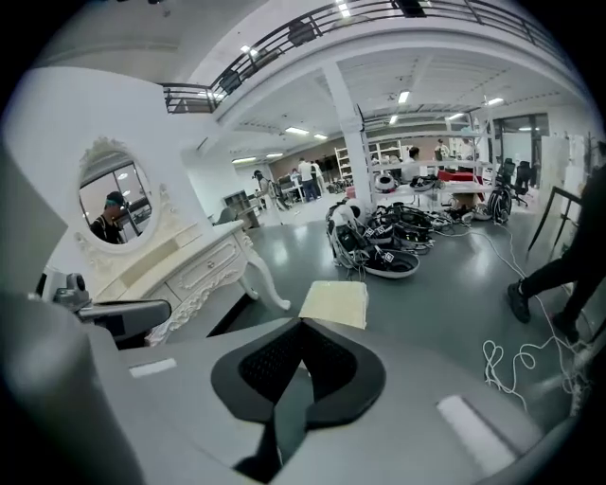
Looking at the spot at x=322, y=183 and the spot at x=231, y=198, what sits nearer the lens is the spot at x=231, y=198.
The camera's distance to the spot at x=288, y=282 comes out to 136 cm.
Along the camera's viewing axis, the spot at x=222, y=258 is 64 cm out.
Looking through the camera, the spot at x=305, y=249 is about 185 cm away.
The distance from the spot at x=206, y=154 to the spot at x=231, y=198 is 146 cm.
The depth of the spot at x=201, y=196 is 314 cm.
